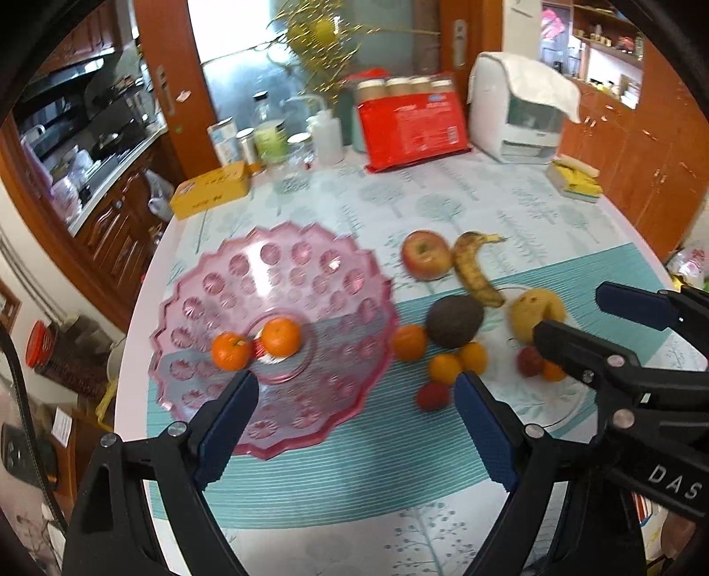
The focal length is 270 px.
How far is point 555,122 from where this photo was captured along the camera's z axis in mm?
458

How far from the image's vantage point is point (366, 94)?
424 millimetres

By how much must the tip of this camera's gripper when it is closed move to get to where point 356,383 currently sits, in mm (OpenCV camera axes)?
(3, 35, 94)

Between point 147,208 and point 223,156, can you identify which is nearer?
point 223,156

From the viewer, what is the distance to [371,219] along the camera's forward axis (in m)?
0.437

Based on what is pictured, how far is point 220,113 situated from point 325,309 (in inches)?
23.38

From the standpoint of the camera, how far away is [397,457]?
0.762 ft

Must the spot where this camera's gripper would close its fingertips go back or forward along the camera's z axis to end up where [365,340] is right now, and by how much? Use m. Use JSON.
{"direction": "forward", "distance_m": 0.132}

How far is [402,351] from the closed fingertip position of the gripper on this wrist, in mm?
151

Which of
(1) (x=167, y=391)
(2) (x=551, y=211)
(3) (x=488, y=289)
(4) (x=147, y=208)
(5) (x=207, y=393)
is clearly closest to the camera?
(1) (x=167, y=391)

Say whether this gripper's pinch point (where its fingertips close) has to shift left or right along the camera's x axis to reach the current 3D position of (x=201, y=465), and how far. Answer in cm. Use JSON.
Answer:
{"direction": "left", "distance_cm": 4.4}

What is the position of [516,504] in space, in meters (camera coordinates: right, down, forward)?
(0.039, 0.048, 0.042)

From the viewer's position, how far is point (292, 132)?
1.925 ft

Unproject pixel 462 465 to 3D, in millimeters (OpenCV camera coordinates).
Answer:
(108, 163, 219)

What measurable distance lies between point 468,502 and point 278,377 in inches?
9.64

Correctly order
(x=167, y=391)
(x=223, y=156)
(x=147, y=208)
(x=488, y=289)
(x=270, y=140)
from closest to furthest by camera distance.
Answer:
(x=167, y=391), (x=488, y=289), (x=270, y=140), (x=223, y=156), (x=147, y=208)

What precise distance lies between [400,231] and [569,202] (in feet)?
1.495

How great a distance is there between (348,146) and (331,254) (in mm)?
465

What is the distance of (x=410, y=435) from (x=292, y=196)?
1.508ft

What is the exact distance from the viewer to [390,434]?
247mm

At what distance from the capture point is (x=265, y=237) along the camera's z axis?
339 millimetres

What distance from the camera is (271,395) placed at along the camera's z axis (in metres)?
0.270

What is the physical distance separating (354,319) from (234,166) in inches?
19.33

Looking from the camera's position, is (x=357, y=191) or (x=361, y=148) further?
(x=361, y=148)

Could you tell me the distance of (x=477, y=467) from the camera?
21.5cm

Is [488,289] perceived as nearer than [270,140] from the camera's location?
Yes

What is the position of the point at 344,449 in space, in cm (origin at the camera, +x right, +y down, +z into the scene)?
(-0.9, 14.7, 24.1)
